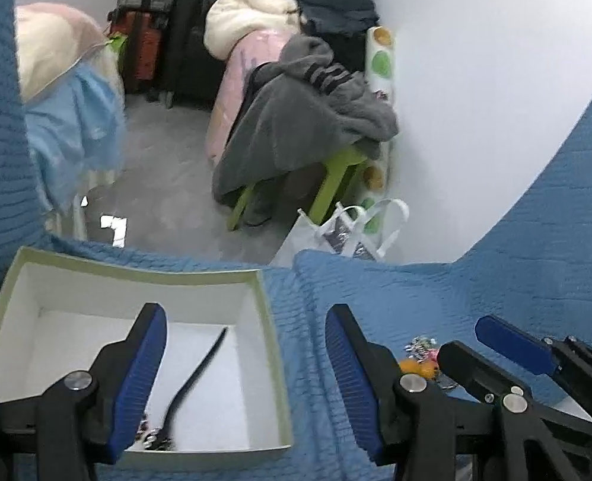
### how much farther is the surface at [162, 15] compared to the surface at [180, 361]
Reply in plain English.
With the surface at [180, 361] set to zero depth, the surface at [162, 15] sits at 91.6 cm.

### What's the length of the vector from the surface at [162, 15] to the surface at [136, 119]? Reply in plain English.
The actual distance between the surface at [162, 15] and the surface at [136, 119] is close to 48.6 cm.

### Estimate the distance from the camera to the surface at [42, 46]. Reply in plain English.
The surface at [42, 46] sits 34.3 cm from the camera.

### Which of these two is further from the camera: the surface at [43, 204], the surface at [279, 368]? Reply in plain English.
Of the surface at [43, 204] and the surface at [279, 368], the more distant from the viewpoint is the surface at [43, 204].

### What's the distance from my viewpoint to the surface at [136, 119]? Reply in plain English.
As far as I can tell, the surface at [136, 119] is 140.2 cm from the camera.

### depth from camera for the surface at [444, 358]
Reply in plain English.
Relative to the camera, the surface at [444, 358] sits at a depth of 16.8 cm.

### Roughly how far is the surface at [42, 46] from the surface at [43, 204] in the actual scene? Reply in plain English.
The direct distance between the surface at [42, 46] and the surface at [43, 204] works out to 21.6 cm.

